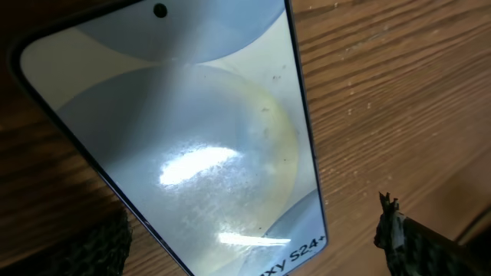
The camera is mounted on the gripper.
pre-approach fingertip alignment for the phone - left: 2.3 cm / up: 5.6 cm
